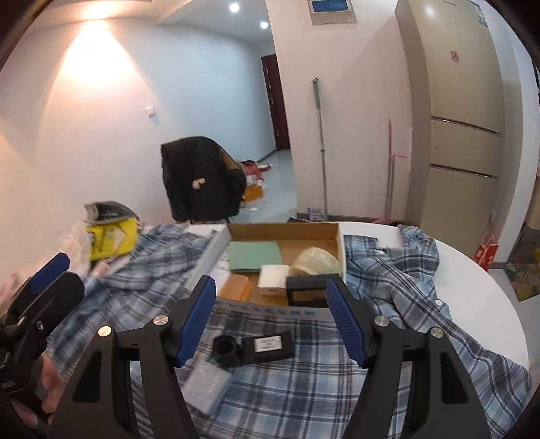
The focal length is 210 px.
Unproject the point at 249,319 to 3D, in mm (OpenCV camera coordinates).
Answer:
(-29, 138, 284)

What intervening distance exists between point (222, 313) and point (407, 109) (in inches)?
61.25

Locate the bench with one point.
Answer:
(473, 270)

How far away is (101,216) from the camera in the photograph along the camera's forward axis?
56.4cm

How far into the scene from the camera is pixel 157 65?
1446 millimetres

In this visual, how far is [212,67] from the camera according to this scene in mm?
2194

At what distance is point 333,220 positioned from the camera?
172.8 centimetres

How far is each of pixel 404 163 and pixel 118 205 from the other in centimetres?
169.2

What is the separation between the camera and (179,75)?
1.761 m

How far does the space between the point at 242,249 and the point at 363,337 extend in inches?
13.06

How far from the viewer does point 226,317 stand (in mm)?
287

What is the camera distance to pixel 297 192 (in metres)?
1.731

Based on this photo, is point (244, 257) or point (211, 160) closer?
point (244, 257)

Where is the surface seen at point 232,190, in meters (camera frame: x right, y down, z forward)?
(-0.270, -0.253, 1.492)

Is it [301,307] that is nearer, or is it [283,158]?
[301,307]

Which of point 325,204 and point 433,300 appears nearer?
point 433,300

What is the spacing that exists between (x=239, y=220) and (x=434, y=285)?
6.219 ft

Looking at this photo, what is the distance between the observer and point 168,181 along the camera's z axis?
139.5cm
